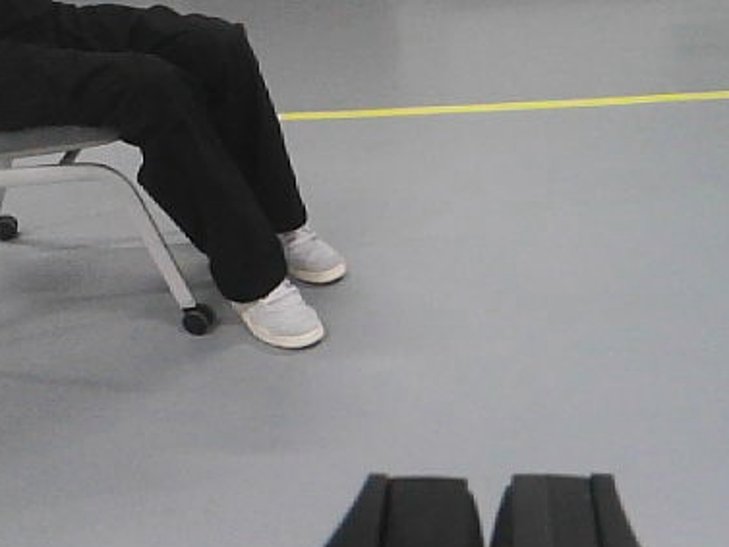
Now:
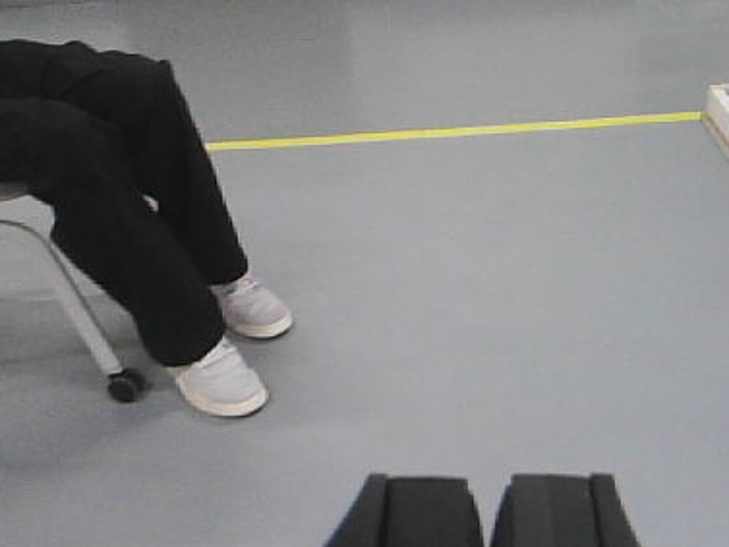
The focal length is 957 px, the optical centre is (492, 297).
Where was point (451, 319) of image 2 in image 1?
[492, 271]
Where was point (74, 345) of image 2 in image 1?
[154, 284]
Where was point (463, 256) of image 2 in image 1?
[503, 216]
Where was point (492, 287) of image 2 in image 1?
[530, 243]
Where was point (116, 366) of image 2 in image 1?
[191, 301]
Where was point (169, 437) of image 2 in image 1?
[236, 365]
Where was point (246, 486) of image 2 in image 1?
[306, 406]
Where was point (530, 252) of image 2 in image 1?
[567, 214]
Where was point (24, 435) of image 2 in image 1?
[107, 360]
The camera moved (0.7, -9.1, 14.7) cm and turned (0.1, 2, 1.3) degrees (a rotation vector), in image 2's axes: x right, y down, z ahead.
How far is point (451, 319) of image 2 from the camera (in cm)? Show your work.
In image 1: (492, 271)
Lens distortion: small
Without the rotation = (492, 271) rotated by (-0.1, -2, -1.3) degrees = (458, 273)
Parallax in y = 273 - 319 = -46 px
Pixels from centre = 273 - 297 = -24 px
Depth = (focal length * move down - pixels from centre * move ahead) / parallax = (957 * (-9.1) - (-24) * 14.7) / (-46) = (-8708.7 - (-352.8)) / (-46) = -8355.9 / (-46) = 181.7 cm
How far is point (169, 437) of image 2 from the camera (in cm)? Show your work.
In image 1: (236, 365)
Lens distortion: small
Without the rotation = (236, 365) rotated by (-0.1, -2, -1.3) degrees = (201, 374)
Parallax in y = 374 - 437 = -63 px
Pixels from centre = 374 - 297 = 77 px
Depth = (focal length * move down - pixels from centre * move ahead) / parallax = (957 * (-9.1) - 77 * 14.7) / (-63) = (-8708.7 - 1131.9) / (-63) = -9840.6 / (-63) = 156.2 cm
